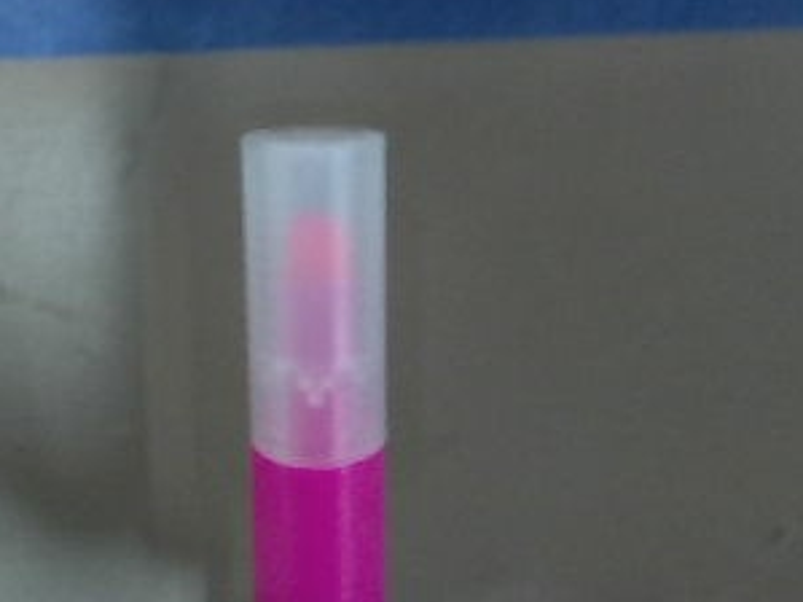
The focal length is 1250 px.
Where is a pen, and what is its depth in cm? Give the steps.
Pixel: (310, 181)
Endpoints: (254, 505), (383, 504)
Span in pixels = √((383 − 254)² + (505 − 504)²) = 129 px
True span ≈ 1.5 cm
Depth = focal length × true span / span in pixels = 1250 × 1.5 / 129 = 14.5 cm
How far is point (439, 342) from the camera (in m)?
0.164
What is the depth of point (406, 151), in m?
0.160
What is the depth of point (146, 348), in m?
0.168
